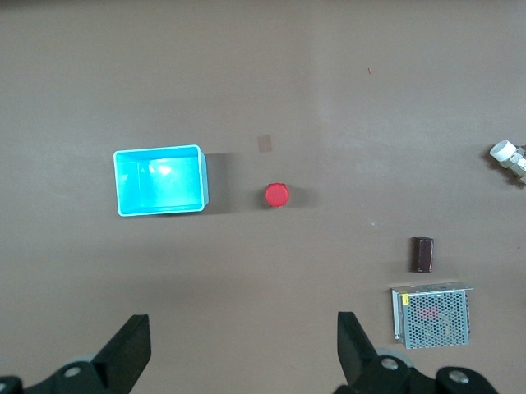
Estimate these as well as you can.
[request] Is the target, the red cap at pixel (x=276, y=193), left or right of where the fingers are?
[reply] Confirmed: right.
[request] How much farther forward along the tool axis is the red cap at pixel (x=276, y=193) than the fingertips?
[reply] Roughly 0.352 m.
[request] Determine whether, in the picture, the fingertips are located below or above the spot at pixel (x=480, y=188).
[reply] The fingertips appear below the spot at pixel (x=480, y=188) in the picture.
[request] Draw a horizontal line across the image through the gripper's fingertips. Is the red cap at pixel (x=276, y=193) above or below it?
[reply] In the image, the red cap at pixel (x=276, y=193) is above the gripper's fingertips.
